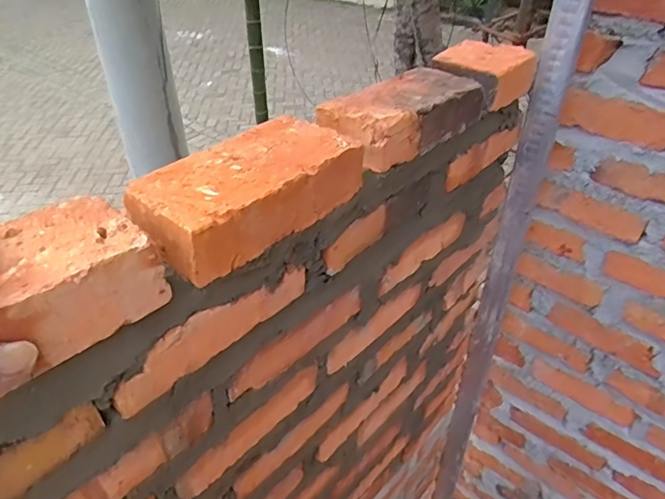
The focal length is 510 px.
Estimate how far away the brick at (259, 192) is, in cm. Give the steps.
Edges: (154, 242), (356, 142)
Physical span ≈ 16.0 cm
Apparent span = √((356 − 154)² + (242 − 142)²) = 225 px
Depth = focal length × physical span ÷ apparent span = 510 × 16.0 ÷ 225 = 36.3 cm
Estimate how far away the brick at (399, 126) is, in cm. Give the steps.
Edges: (345, 134), (480, 84)
Physical span ≈ 13.2 cm
Apparent span = √((480 − 345)² + (134 − 84)²) = 144 px
Depth = focal length × physical span ÷ apparent span = 510 × 13.2 ÷ 144 = 46.8 cm
